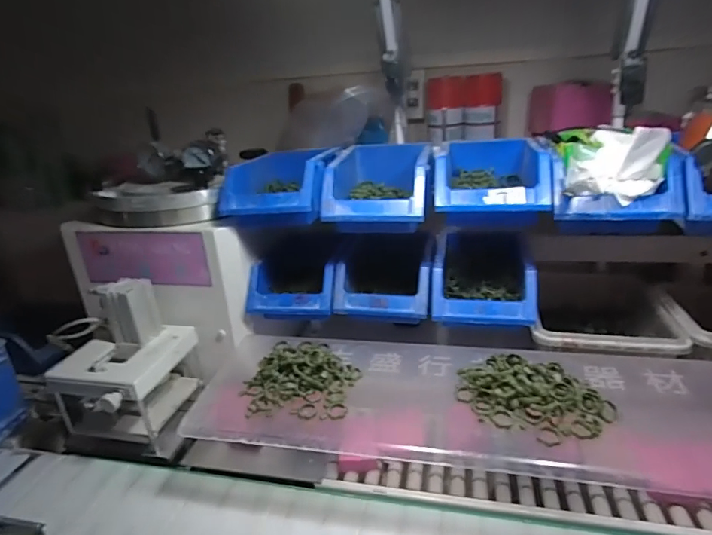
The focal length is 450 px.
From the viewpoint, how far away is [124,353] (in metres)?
0.59

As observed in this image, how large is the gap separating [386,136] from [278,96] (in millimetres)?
320

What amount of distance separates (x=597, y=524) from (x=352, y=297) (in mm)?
348

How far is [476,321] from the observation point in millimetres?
541

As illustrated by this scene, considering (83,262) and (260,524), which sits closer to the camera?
(260,524)

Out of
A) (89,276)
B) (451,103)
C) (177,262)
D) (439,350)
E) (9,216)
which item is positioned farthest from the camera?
(9,216)

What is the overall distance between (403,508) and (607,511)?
20.1cm

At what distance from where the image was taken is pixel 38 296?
100.0cm

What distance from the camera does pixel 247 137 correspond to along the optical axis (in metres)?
0.93

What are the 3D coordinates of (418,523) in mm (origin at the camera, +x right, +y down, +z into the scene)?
(60, 248, 436)

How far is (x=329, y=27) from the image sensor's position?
84.7 cm

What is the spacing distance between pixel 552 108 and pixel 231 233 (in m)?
0.54

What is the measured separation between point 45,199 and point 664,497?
1.18 m

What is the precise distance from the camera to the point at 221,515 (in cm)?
45.5

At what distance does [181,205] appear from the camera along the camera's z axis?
61.0 centimetres

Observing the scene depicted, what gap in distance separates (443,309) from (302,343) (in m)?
0.18

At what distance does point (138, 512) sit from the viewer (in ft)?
1.54

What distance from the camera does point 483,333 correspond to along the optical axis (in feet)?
2.42

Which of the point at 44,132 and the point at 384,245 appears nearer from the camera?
the point at 384,245

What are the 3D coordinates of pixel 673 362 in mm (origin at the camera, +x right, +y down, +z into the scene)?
(339, 102, 480)

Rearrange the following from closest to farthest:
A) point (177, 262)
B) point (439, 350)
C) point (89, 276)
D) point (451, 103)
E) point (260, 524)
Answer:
point (260, 524)
point (439, 350)
point (177, 262)
point (89, 276)
point (451, 103)

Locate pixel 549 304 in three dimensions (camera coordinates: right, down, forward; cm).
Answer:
(30.5, 5.7, 70.7)

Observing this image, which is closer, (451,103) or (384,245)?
(384,245)
